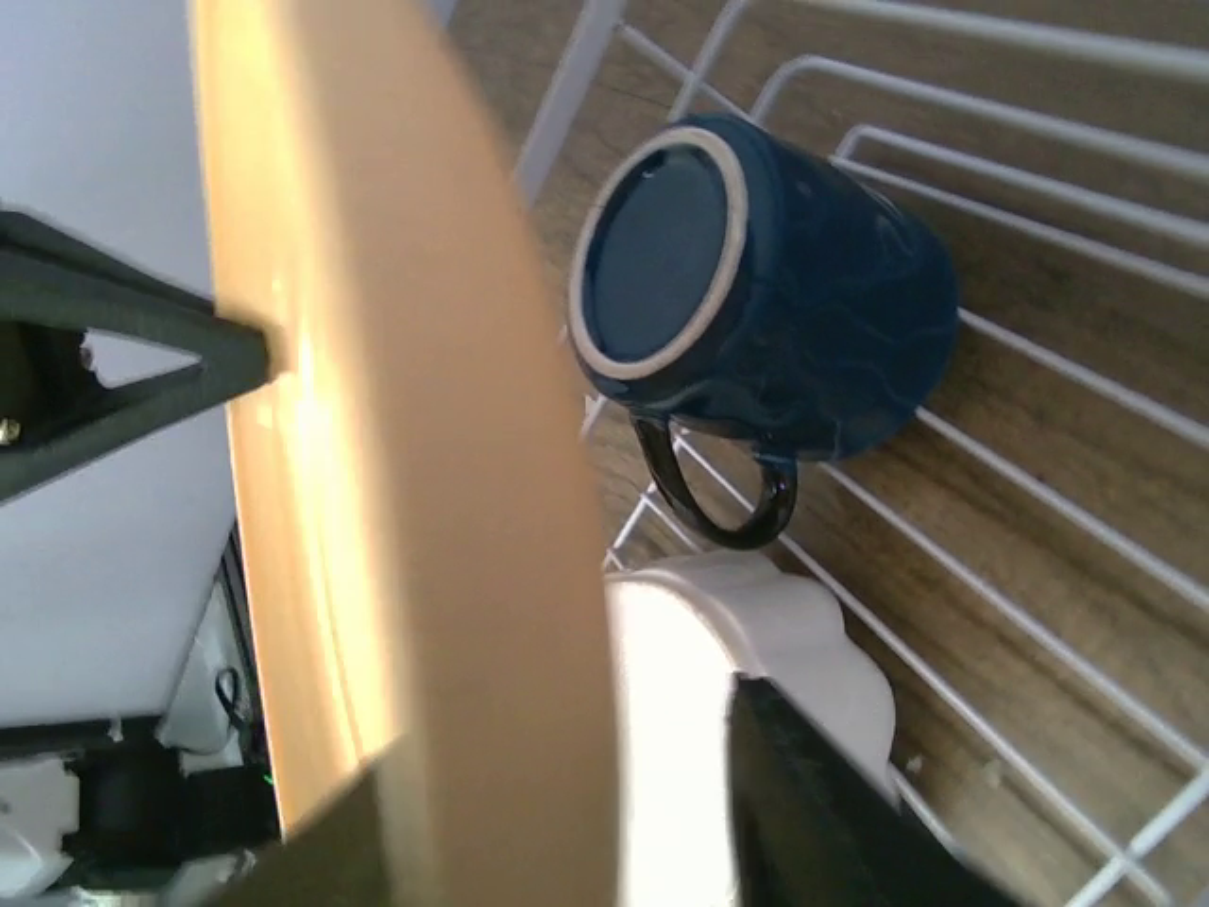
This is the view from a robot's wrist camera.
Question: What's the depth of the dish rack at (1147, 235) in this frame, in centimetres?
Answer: 20.2 centimetres.

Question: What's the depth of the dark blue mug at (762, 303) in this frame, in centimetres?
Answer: 17.6 centimetres.

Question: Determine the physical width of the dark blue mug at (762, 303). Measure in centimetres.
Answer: 9.5 centimetres.

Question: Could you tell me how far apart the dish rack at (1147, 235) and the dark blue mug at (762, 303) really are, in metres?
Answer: 0.118 metres.

